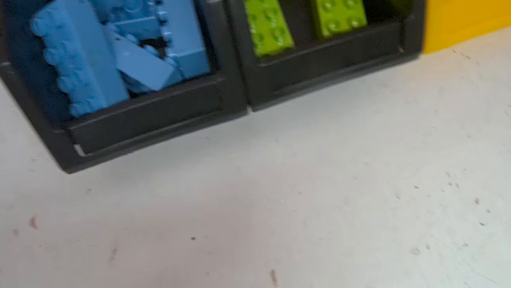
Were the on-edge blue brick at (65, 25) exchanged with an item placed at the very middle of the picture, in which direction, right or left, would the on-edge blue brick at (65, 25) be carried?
Right
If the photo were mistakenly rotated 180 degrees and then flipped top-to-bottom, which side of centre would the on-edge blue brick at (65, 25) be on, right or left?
Right
